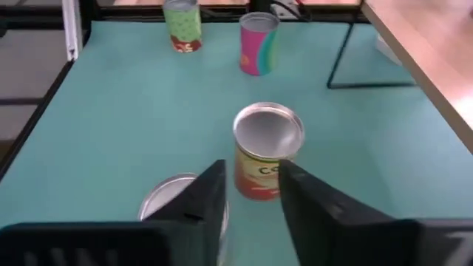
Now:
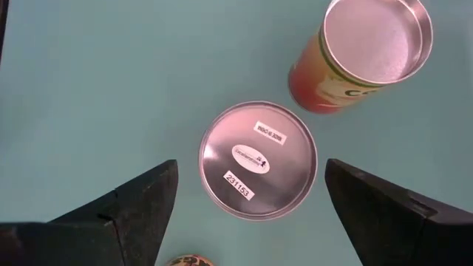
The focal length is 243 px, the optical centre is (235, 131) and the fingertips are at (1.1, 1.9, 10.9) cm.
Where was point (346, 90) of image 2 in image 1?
[258, 168]
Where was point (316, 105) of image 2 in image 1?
[252, 189]
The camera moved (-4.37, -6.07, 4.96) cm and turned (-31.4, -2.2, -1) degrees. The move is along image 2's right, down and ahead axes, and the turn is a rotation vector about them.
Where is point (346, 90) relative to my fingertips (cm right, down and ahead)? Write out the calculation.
In image 1: (258, 168)
Lens distortion: small
With the camera's turn undone = (258, 168) rotated by (31.4, 2.2, 1) degrees = (270, 30)
Parallax in x = 270 - 346 = -76 px
Pixels from centre = 270 - 235 = 35 px
Depth = (focal length * move right - pixels from centre * move ahead) / parallax = (243 * (-4.37) - 35 * 4.96) / (-76) = (-1061.91 - 173.6) / (-76) = -1235.51 / (-76) = 16.3 cm
Right of the camera = (x - centre x) * depth / focal length = (346 - 235) * 16.3 / 243 = 7.4 cm
Down from the camera = (y - centre y) * depth / focal length = (90 - 131) * 16.3 / 243 = -2.8 cm
From the fingertips = (right, down, depth) - fingertips = (7.4, -2.8, 16.3) - (1.1, 1.9, 10.9) = (6.3, -4.7, 5.4) cm
Between the fingers? no
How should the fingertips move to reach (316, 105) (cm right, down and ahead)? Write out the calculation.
In image 1: (252, 189)
Lens distortion: small
With the camera's turn undone = (252, 189) rotated by (31.4, 2.2, 1) degrees = (262, 53)
Parallax in x = 262 - 316 = -54 px
Pixels from centre = 262 - 235 = 27 px
Depth = (focal length * move right - pixels from centre * move ahead) / parallax = (243 * (-4.37) - 27 * 4.96) / (-54) = (-1061.91 - 133.92) / (-54) = -1195.83 / (-54) = 22.1 cm
Right of the camera = (x - centre x) * depth / focal length = (316 - 235) * 22.1 / 243 = 7.4 cm
Down from the camera = (y - centre y) * depth / focal length = (105 - 131) * 22.1 / 243 = -2.4 cm
From the fingertips = (right, down, depth) - fingertips = (7.4, -2.4, 22.1) - (1.1, 1.9, 10.9) = (6.3, -4.3, 11.2) cm
Between the fingers? no
